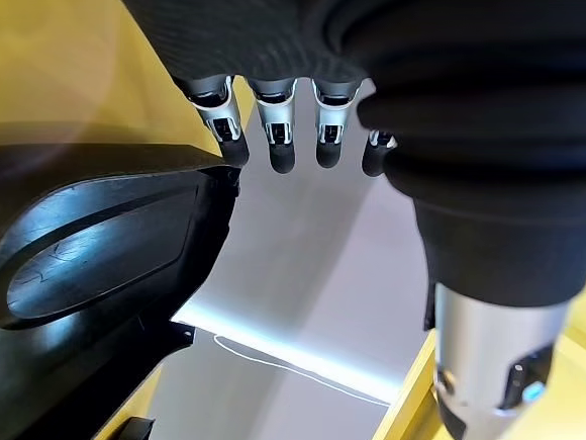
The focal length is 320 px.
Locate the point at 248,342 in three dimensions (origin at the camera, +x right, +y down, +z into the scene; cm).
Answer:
(-10.3, 28.0, 70.2)

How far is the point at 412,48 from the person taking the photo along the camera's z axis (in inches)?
2.08

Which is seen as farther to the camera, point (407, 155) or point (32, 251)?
point (32, 251)

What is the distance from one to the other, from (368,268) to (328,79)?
0.650 m

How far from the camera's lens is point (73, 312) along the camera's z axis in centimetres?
16.1

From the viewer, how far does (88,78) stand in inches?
5.80

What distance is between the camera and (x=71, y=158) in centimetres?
13.2

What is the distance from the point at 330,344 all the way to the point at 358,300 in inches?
4.83

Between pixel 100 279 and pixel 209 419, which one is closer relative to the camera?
pixel 100 279

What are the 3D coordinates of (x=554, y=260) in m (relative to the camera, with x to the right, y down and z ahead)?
(0.045, 0.007, 0.054)

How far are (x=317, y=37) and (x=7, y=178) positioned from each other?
0.106m

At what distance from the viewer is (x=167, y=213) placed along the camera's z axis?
0.211 metres

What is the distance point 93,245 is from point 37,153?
51 mm

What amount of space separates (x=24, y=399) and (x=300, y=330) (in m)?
0.608

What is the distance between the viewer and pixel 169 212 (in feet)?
0.701

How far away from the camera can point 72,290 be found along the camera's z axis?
0.156 metres

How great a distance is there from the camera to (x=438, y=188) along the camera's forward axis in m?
0.058

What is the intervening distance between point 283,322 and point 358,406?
0.963 ft

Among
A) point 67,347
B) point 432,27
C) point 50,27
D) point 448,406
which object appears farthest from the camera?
point 67,347

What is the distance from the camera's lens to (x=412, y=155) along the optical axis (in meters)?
0.064

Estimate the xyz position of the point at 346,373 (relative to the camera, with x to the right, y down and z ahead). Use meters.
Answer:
(0.127, 0.369, 0.730)

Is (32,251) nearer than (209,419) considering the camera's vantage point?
Yes

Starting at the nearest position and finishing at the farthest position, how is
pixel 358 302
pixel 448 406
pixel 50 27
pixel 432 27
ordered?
pixel 432 27, pixel 448 406, pixel 50 27, pixel 358 302
